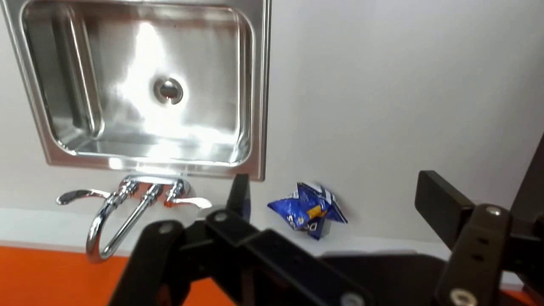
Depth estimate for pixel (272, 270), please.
About 8.2 cm from the camera.
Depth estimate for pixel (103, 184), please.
About 70.6 cm from the camera.
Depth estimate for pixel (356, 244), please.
About 69.8 cm from the camera.
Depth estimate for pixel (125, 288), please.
About 7.9 cm from the camera.
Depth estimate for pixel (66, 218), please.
About 71.9 cm from the camera.
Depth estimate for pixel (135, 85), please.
About 70.4 cm from the camera.
